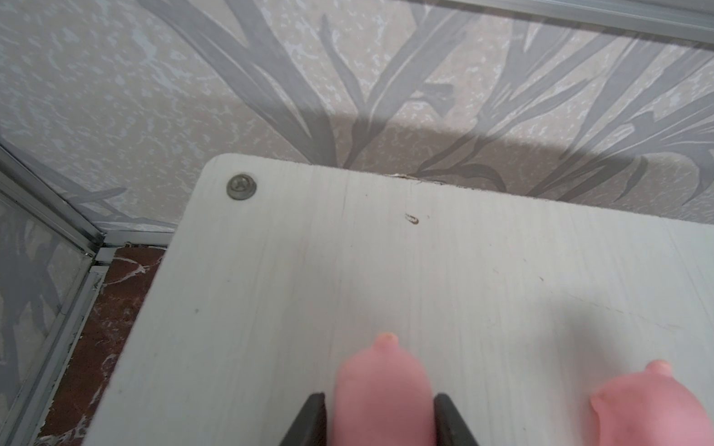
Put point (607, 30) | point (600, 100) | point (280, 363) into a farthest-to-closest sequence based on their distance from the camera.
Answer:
point (600, 100), point (607, 30), point (280, 363)

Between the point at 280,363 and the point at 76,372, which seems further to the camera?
the point at 76,372

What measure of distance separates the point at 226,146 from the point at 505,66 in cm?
32.3

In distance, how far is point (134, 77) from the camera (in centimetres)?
32.2

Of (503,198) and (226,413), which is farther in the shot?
(503,198)

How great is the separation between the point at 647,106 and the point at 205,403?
0.476m

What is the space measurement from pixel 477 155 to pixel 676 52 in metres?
0.205

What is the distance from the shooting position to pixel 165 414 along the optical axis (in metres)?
0.098

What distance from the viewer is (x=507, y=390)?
0.106 m

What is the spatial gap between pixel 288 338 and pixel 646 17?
0.349m

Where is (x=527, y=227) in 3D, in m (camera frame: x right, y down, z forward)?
(0.084, 0.002, 0.144)

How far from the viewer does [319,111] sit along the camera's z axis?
0.348 metres

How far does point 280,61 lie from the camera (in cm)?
30.4

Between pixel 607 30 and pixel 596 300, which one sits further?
pixel 607 30

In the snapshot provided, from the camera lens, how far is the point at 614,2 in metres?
0.231

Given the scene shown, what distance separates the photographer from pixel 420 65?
0.301 metres

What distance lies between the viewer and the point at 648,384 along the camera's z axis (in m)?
0.089

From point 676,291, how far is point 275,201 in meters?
0.192

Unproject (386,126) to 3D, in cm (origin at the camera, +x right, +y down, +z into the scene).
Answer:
(3.7, -10.5, 36.2)

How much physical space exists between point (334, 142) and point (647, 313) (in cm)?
32.8

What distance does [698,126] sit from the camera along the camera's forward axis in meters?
0.342

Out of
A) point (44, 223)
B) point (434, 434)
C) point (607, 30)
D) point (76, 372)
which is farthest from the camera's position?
point (44, 223)

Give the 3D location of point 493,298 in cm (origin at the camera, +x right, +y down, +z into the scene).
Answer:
(5.8, 3.0, 12.4)
